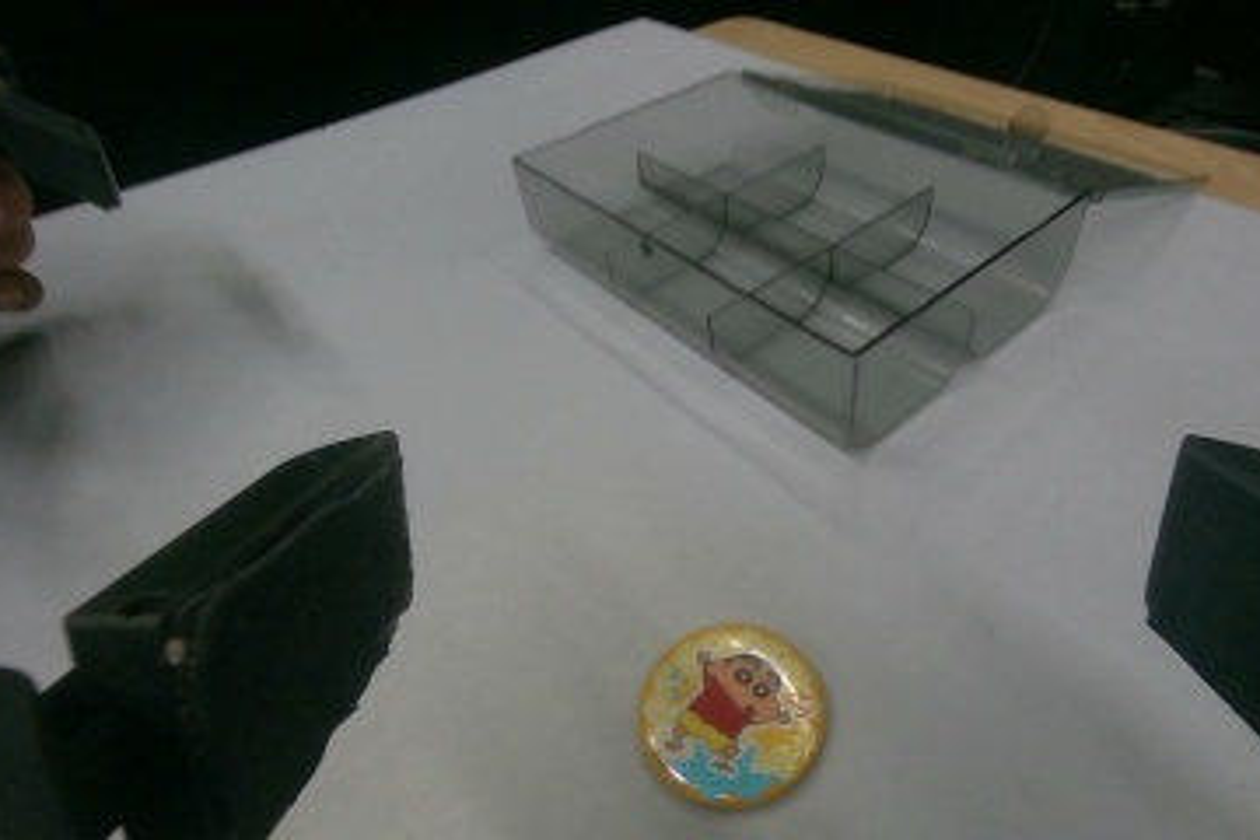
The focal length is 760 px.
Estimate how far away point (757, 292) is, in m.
0.30
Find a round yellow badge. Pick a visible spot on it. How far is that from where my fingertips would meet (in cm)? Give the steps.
Where the fingertips would meet: pixel (758, 463), depth ≈ 11.2 cm
Round yellow badge: pixel (733, 722), depth ≈ 17.5 cm
Ahead = object depth − fingertip depth = 17.5 − 11.2 = 6.3 cm
Right of the fingertips ≈ -0.1 cm
Down from the fingertips ≈ 6.3 cm
Total distance = √(ahead² + right² + down²) = √(6.3² + (-0.1)² + 6.3²) = 8.9 cm
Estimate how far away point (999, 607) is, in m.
0.20
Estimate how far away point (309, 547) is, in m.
0.07
